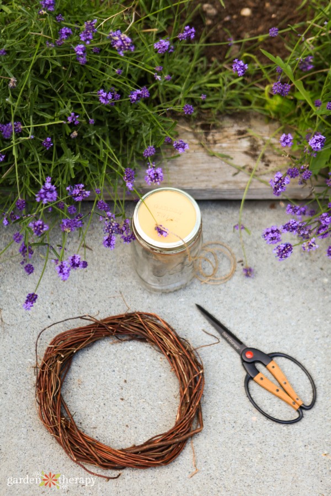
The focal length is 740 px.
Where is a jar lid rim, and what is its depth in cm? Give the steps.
Pixel: (160, 243)
Opposite edges: (133, 223), (201, 221)
Apparent span = sqrt((201 - 133)**2 + (223 - 221)**2) = 68 px
Real span ~ 8.4 cm
Depth = focal length * real span / apparent span = 740 * 8.4 / 68 = 91.4 cm
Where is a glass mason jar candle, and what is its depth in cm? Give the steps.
Pixel: (171, 247)
Opposite edges: (162, 292), (169, 188)
Apparent span = sqrt((169 - 162)**2 + (292 - 188)**2) = 104 px
Real span ~ 13.3 cm
Depth = focal length * real span / apparent span = 740 * 13.3 / 104 = 94.6 cm
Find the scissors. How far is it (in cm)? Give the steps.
Pixel: (259, 376)
Opposite edges: (196, 303), (303, 415)
Apparent span = sqrt((303 - 196)**2 + (415 - 303)**2) = 155 px
Real span ~ 20.1 cm
Depth = focal length * real span / apparent span = 740 * 20.1 / 155 = 96.0 cm
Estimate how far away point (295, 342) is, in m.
1.00
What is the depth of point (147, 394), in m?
0.97
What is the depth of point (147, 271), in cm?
99.7
